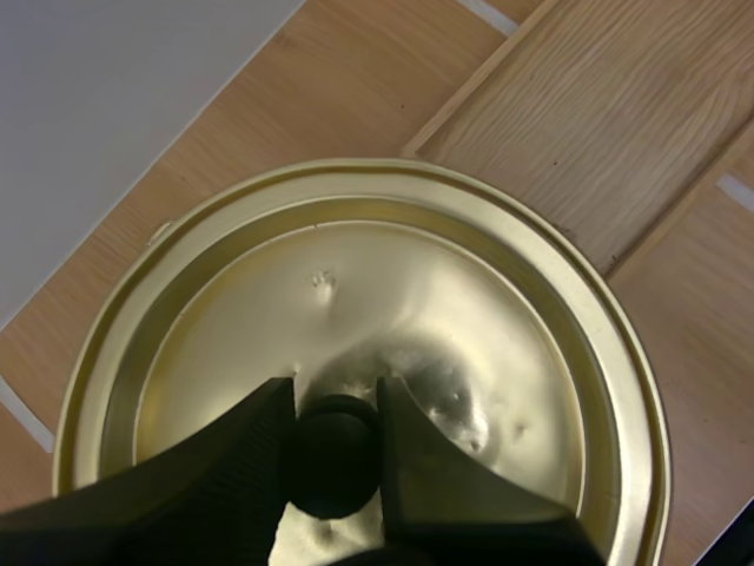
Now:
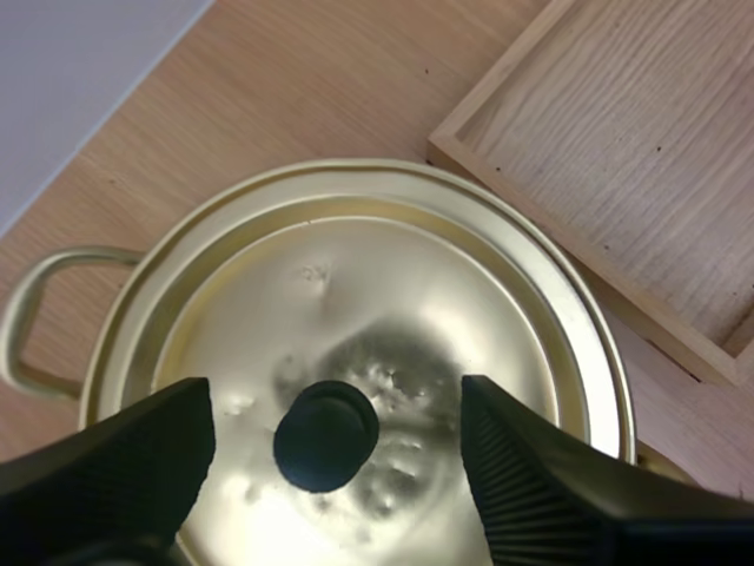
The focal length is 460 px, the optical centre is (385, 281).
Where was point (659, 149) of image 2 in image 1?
[555, 163]
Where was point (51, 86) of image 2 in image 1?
[142, 112]
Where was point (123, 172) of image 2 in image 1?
[190, 173]
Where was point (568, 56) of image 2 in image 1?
[497, 98]
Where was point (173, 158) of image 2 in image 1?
[226, 164]
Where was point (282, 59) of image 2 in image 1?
[302, 96]
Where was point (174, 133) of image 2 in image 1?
[227, 146]
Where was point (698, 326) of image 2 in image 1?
hidden
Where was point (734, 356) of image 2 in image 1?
hidden
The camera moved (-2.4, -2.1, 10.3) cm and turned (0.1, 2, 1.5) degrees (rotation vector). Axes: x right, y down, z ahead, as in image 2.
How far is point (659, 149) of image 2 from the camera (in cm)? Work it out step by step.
Same point in image 1: (555, 163)
Lens distortion: small
With the camera's turn undone = (555, 163) rotated by (-0.1, -2, -1.5) degrees = (534, 161)
Disparity in x = 534 - 659 = -125 px
Pixels from centre = 534 - 385 = 149 px
Depth = (focal length * move right - pixels from centre * move ahead) / disparity = (460 * (-2.4) - 149 * 10.3) / (-125) = (-1104 - 1534.7) / (-125) = -2638.7 / (-125) = 21.1 cm
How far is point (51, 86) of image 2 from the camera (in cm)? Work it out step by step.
Same point in image 1: (142, 112)
Lens distortion: small
With the camera's turn undone = (142, 112) rotated by (-0.1, -2, -1.5) degrees = (117, 116)
Disparity in x = 117 - 51 = 66 px
Pixels from centre = 117 - 385 = -268 px
Depth = (focal length * move right - pixels from centre * move ahead) / disparity = (460 * (-2.4) - (-268) * 10.3) / 66 = (-1104 - (-2760.4)) / 66 = 1656.4 / 66 = 25.1 cm
